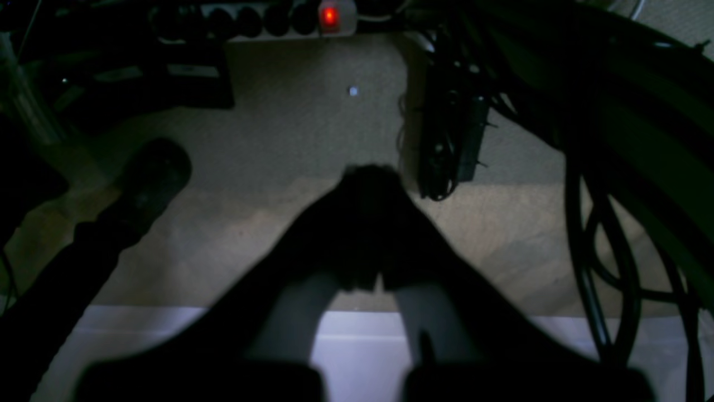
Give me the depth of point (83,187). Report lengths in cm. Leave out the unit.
83.1
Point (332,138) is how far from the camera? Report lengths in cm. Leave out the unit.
72.7
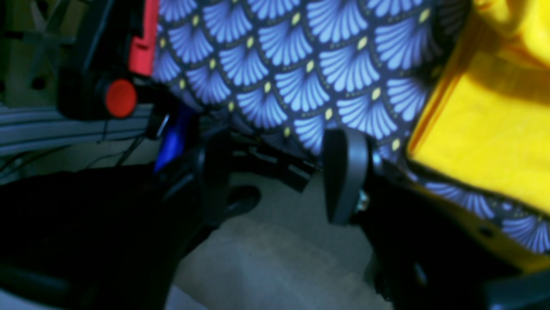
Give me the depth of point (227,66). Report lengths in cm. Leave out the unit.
14.2
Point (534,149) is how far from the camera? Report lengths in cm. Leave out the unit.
10.5
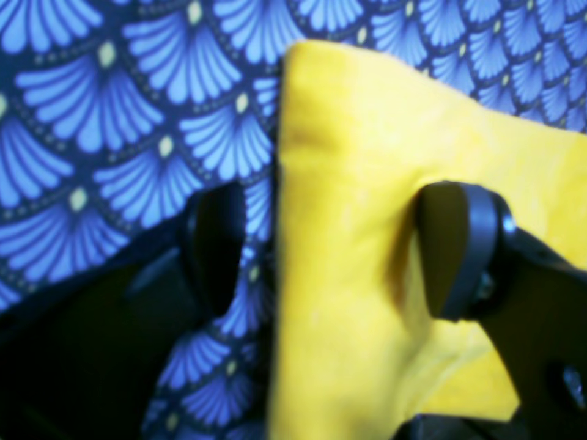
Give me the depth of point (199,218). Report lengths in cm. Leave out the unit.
8.1
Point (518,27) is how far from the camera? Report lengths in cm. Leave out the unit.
16.3
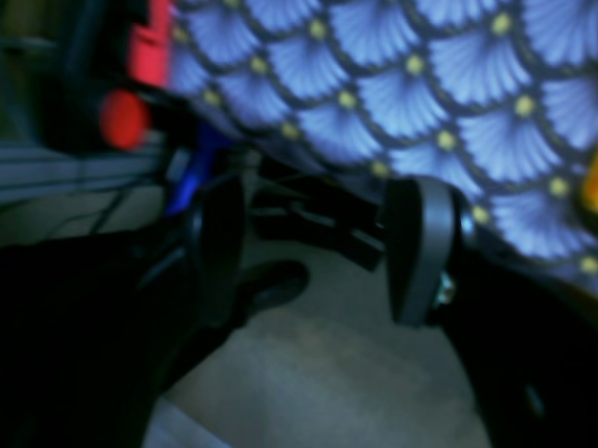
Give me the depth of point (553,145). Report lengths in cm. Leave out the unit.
11.3
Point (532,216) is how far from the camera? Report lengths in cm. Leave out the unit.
11.9
